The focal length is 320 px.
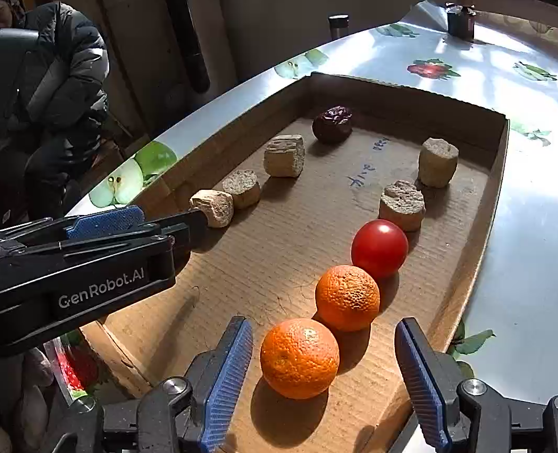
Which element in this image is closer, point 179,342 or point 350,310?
point 350,310

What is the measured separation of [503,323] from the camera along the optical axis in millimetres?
134

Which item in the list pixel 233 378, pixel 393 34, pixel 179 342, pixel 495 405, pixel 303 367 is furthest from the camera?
pixel 393 34

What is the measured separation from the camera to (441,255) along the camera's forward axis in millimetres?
170

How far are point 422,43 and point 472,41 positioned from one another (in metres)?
0.121

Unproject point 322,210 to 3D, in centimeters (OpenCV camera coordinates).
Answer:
(2.9, -1.1, 21.2)

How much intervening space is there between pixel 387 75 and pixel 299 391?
381 millimetres

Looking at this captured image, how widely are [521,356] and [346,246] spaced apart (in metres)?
0.119

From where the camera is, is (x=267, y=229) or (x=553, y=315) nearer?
(x=553, y=315)

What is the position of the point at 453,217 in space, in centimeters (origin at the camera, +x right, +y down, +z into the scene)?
(11.2, -0.6, 18.7)

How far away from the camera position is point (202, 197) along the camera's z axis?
0.210m

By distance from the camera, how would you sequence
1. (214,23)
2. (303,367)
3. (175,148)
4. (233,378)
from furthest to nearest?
(214,23) → (175,148) → (303,367) → (233,378)

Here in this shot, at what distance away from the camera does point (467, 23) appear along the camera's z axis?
17.51 inches

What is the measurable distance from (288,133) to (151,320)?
0.200 metres

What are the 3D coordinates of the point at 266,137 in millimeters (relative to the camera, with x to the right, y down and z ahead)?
(-13, -81, 288)

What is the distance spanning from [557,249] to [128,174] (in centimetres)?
35.1

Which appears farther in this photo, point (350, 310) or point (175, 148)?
point (175, 148)

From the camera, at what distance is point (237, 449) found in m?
0.123

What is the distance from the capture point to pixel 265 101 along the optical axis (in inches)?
10.93

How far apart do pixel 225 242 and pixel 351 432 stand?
13.8 cm

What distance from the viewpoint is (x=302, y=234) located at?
0.201 metres

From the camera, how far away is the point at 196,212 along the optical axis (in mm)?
168

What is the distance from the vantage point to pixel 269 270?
18.7 cm
